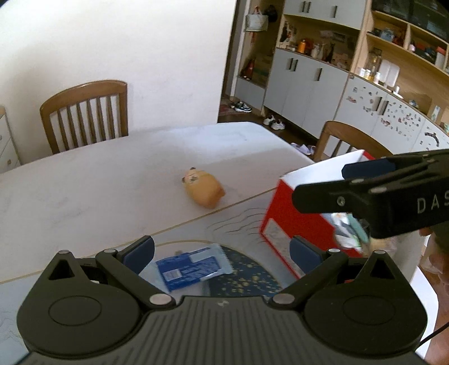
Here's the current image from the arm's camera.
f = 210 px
Question: Camera-to-red-and-white box at pixel <297, 222> range?
Answer: about 24 centimetres

Question: camera to the blue-and-white packet distance pls
Answer: about 25 centimetres

Question: Locate an orange plush toy and estimate the distance from the camera (centimetres).
Answer: <204, 189>, 32 centimetres

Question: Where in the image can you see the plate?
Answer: not in this picture

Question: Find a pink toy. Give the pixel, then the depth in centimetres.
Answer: pink toy not visible

